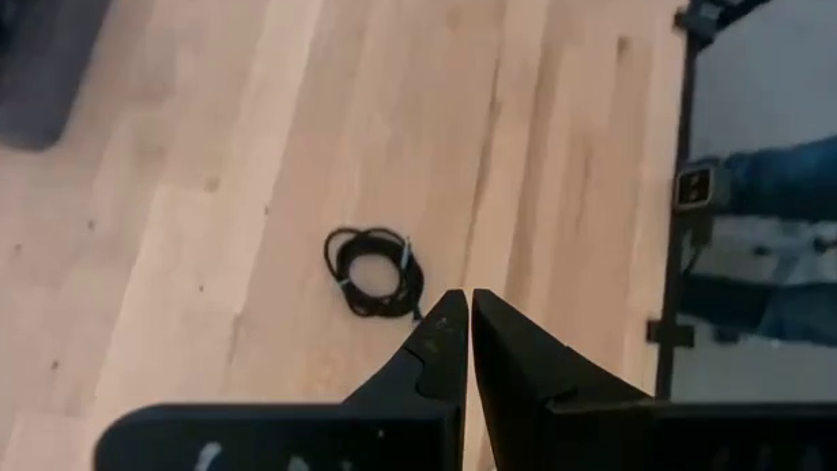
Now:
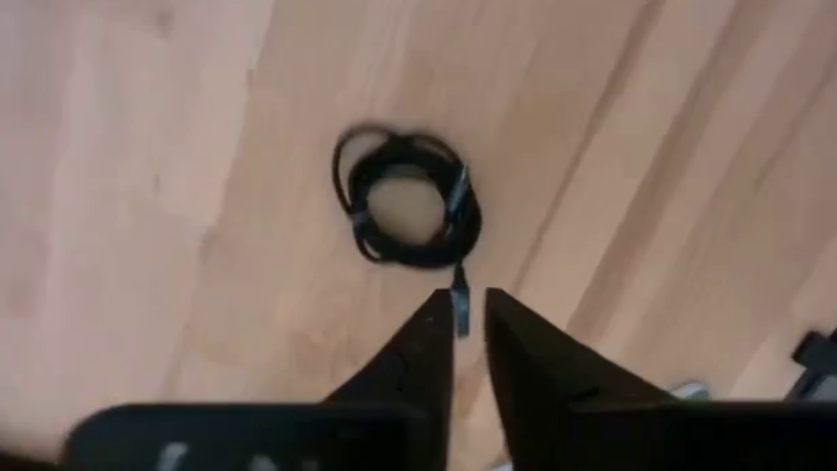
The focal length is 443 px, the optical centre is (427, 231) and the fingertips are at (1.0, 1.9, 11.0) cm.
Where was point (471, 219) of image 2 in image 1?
[417, 275]
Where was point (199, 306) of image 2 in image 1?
[229, 377]
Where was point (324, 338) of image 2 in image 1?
[327, 385]
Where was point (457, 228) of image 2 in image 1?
[409, 282]
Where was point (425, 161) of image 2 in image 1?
[381, 244]
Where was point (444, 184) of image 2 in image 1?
[396, 254]
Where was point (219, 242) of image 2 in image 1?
[245, 323]
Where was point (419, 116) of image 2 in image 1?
[372, 221]
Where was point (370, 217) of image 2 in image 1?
[353, 282]
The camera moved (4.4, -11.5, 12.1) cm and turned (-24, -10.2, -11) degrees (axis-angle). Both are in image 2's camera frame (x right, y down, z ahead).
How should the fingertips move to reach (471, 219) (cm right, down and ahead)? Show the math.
Same point in image 1: (417, 275)
Lens distortion: small
With the camera's turn undone = (417, 275) rotated by (24, 10.2, 11) degrees = (509, 89)
Shift in y = 89 - 219 = -130 px
Pixels from centre = 89 - 231 = -142 px
Depth = (focal length * move down - pixels from centre * move ahead) / shift = (443 * (-11.5) - (-142) * 12.1) / (-130) = (-5094.5 - (-1718.2)) / (-130) = -3376.3 / (-130) = 26.0 cm
Right of the camera = (x - centre x) * depth / focal length = (471 - 427) * 26.0 / 443 = 2.6 cm
Down from the camera = (y - centre y) * depth / focal length = (219 - 231) * 26.0 / 443 = -0.7 cm
Offset = (right, down, depth) - fingertips = (2.6, -0.7, 26.0) - (1.0, 1.9, 11.0) = (1.6, -2.6, 15.0) cm
Between the fingers? no
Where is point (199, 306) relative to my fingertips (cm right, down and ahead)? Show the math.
Same point in image 1: (229, 377)
Lens distortion: small
With the camera's turn undone = (229, 377) rotated by (24, 10.2, 11) degrees = (318, 155)
Shift in y = 155 - 306 = -151 px
Pixels from centre = 155 - 231 = -76 px
Depth = (focal length * move down - pixels from centre * move ahead) / shift = (443 * (-11.5) - (-76) * 12.1) / (-151) = (-5094.5 - (-919.6)) / (-151) = -4174.9 / (-151) = 27.6 cm
Right of the camera: about -14.4 cm
Down from the camera: about 4.7 cm
Offset = (right, down, depth) - fingertips = (-14.4, 4.7, 27.6) - (1.0, 1.9, 11.0) = (-15.4, 2.8, 16.6) cm
Between the fingers? no
